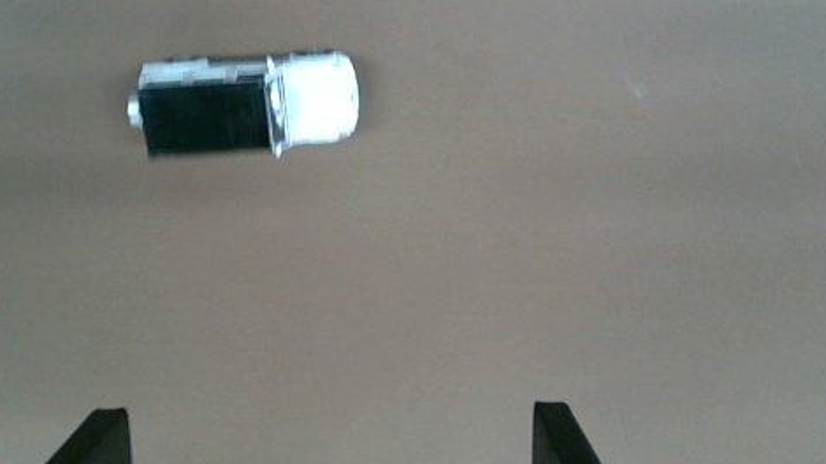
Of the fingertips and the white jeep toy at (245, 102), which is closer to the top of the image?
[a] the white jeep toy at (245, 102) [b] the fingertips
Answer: a
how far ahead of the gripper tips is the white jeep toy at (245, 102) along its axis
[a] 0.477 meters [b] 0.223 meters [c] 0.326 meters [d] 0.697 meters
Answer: b
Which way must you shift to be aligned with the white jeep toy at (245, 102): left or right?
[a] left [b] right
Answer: a
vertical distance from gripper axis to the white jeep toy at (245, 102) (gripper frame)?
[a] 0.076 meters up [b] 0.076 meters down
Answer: a
